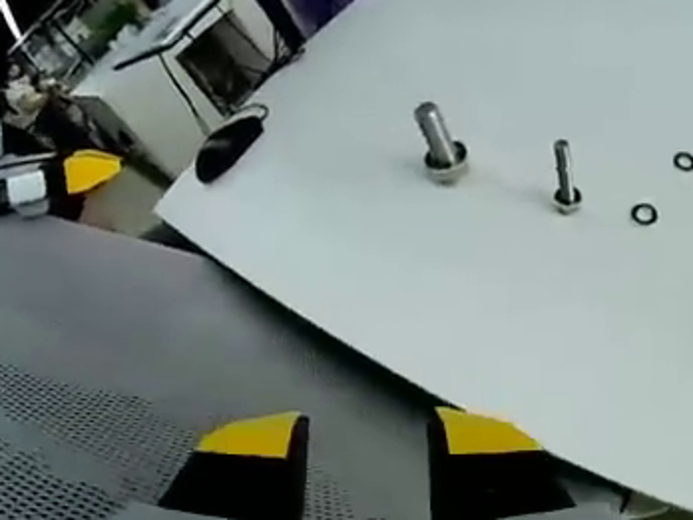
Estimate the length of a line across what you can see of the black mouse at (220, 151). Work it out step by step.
Physical size ~ 11.5 cm
Edges: (196, 176), (256, 115)
Size in pixels = sqrt((256 - 196)**2 + (176 - 115)**2) = 86 px
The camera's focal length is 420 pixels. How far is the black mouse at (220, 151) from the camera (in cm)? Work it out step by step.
Distance from the camera = focal length * physical size / size in pixels = 420 * 11.5 / 86 = 56.2 cm
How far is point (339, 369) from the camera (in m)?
0.30
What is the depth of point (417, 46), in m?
0.51
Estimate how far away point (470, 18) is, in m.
0.50
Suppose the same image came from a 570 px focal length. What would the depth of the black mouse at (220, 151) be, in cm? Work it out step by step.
Distance from the camera = focal length * physical size / size in pixels = 570 * 11.5 / 86 = 76.2 cm
